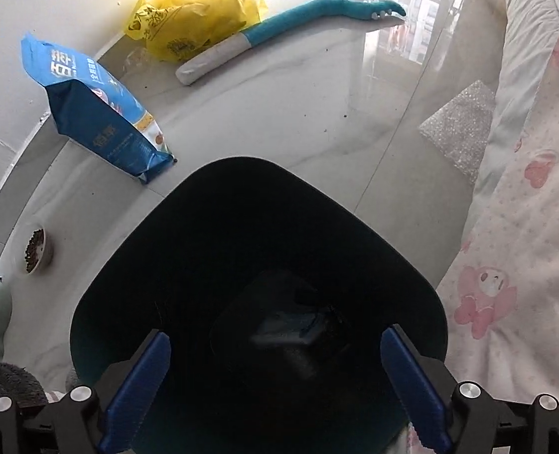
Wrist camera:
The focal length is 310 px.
(1) What distance separates the blue pet-food bag @ (x=101, y=109) from the camera?
Solution: About 36.9 cm.
(2) How much extra depth does the point at (x=80, y=238) have over the point at (x=301, y=290)?
Solution: About 9.6 cm.
(3) What is the depth value of the dark bin @ (x=186, y=228)?
Solution: About 21.9 cm.
(4) How far back from the lens is the point at (x=437, y=262)?
Solution: About 44.8 cm.
(5) Tell me the depth offset from the point at (x=442, y=367) to the point at (x=242, y=364).
Solution: About 32.8 cm.
